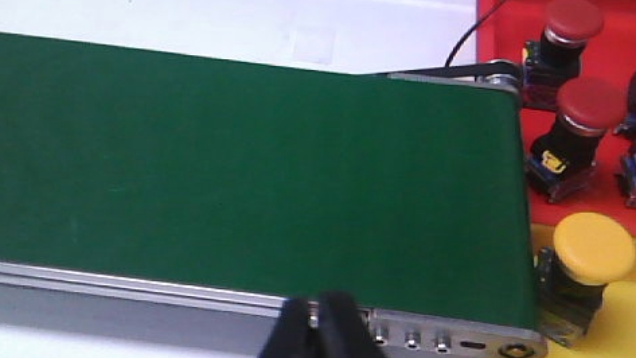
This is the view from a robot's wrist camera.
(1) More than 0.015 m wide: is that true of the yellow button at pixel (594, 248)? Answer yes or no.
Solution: yes
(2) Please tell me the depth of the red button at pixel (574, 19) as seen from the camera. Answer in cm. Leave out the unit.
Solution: 41.7
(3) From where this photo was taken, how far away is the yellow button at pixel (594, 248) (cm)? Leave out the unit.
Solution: 31.4
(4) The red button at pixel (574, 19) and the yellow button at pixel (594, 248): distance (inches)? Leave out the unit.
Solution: 6.6
